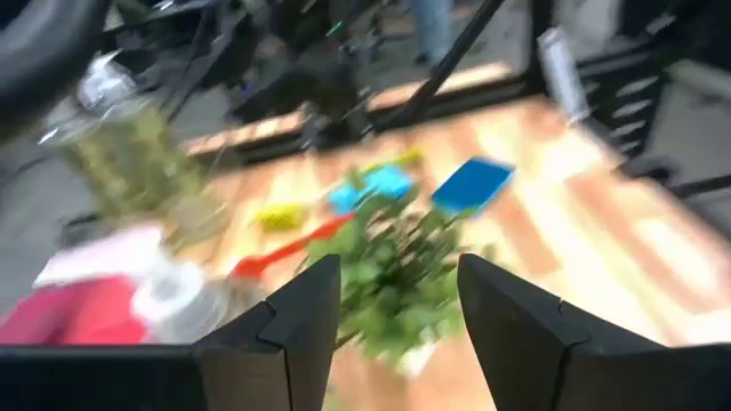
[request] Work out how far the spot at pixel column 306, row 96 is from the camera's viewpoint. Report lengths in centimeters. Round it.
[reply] 35 cm
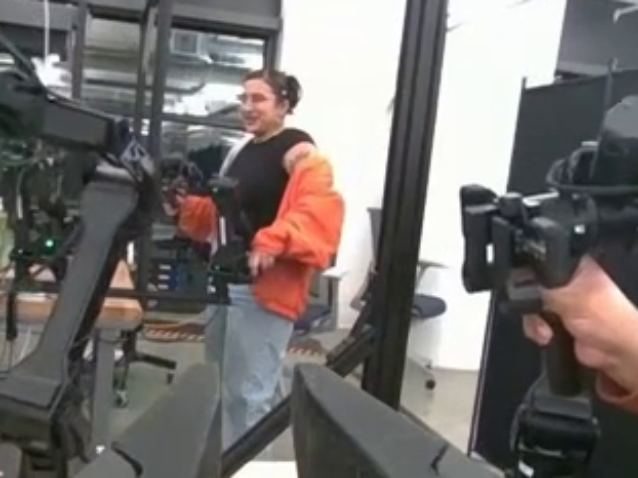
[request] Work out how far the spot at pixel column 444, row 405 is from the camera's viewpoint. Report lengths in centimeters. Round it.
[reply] 373 cm
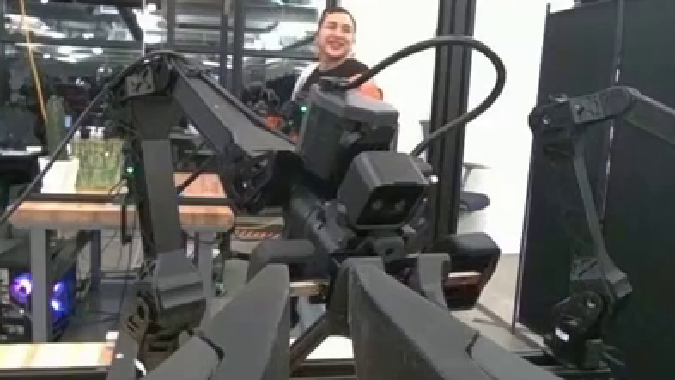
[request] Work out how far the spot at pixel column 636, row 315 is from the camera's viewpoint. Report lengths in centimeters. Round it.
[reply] 252 cm
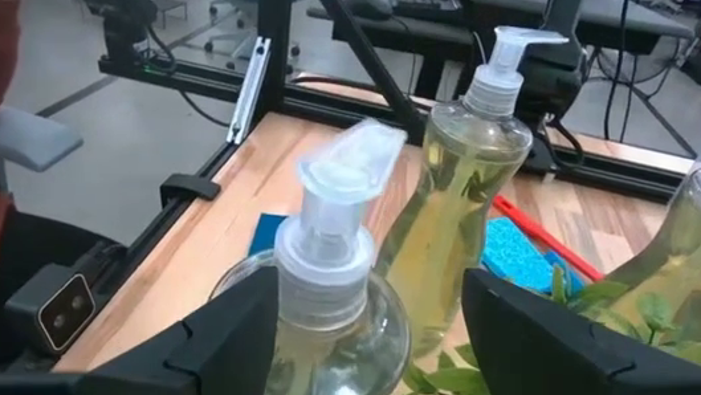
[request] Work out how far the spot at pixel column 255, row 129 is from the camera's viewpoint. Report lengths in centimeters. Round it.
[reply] 62 cm
